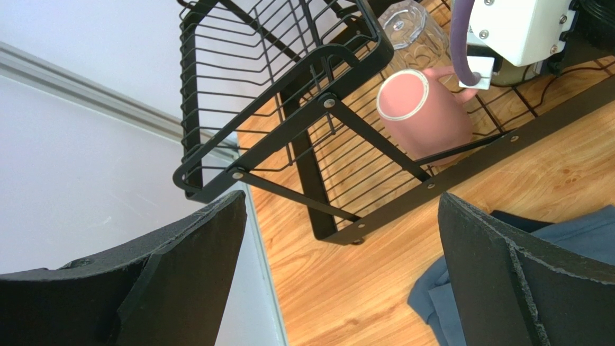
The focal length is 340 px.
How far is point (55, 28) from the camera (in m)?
0.466
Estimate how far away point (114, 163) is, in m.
0.515
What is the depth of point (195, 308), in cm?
9.8
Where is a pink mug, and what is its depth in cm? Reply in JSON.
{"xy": [422, 112], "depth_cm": 32.8}
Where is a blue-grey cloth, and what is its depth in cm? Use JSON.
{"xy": [603, 236], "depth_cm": 29.1}
